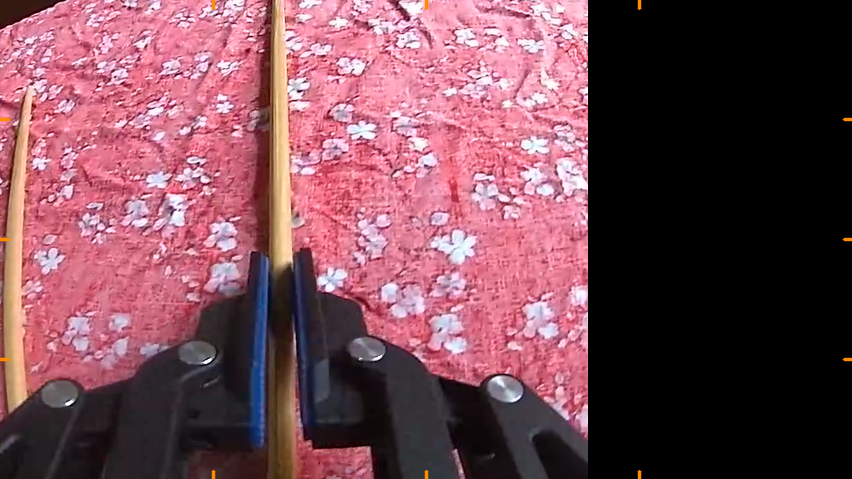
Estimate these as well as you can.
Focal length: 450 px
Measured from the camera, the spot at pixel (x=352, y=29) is 18.5 cm away.
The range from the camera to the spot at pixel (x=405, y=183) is 14.2 cm.
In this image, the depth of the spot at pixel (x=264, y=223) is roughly 14.3 cm.
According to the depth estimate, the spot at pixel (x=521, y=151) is 14.1 cm from the camera.
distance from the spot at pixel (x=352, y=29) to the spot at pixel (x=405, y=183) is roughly 8.8 cm
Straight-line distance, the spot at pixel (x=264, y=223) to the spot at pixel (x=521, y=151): 9.3 cm.
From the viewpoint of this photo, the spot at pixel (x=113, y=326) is 13.2 cm away.
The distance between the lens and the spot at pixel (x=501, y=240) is 12.7 cm.
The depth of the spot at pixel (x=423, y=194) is 13.9 cm.
